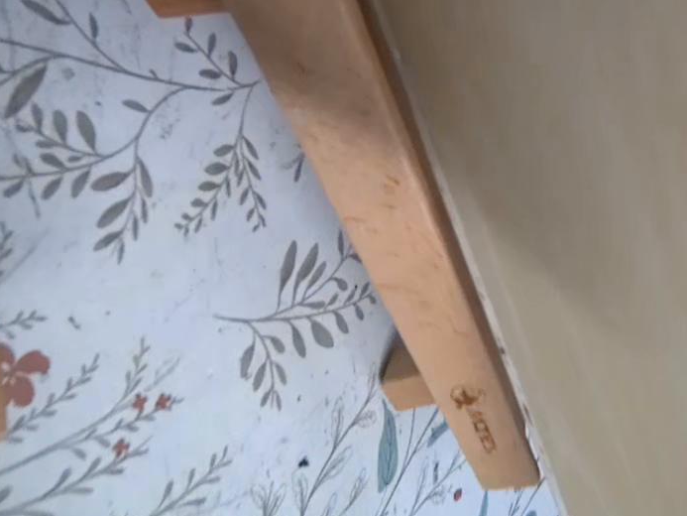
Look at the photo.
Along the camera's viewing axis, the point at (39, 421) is 151 mm out.
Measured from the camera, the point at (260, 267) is 192 mm away.
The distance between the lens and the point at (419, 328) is 167 mm.
